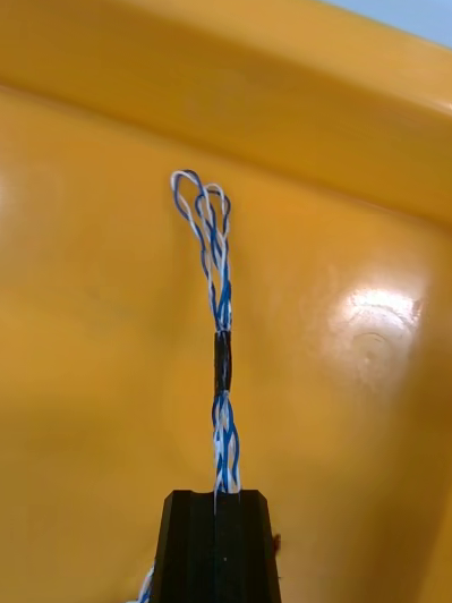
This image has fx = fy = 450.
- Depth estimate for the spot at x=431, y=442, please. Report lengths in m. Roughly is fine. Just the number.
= 0.17
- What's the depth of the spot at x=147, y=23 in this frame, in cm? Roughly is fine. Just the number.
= 10
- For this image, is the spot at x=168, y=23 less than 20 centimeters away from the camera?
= yes
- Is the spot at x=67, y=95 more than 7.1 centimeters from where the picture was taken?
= yes
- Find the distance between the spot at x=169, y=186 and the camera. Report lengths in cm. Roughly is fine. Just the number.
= 16
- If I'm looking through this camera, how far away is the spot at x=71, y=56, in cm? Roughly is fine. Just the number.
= 12
